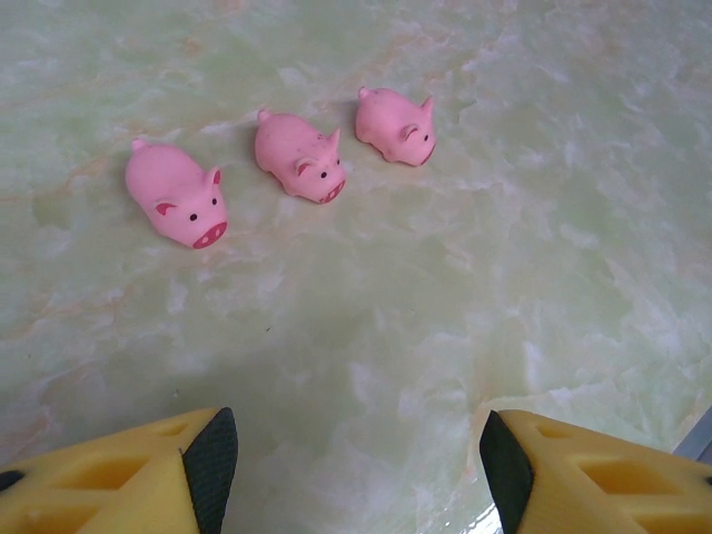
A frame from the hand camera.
is the pink pig at (179, 195) thinner than 10 cm across
Answer: Yes.
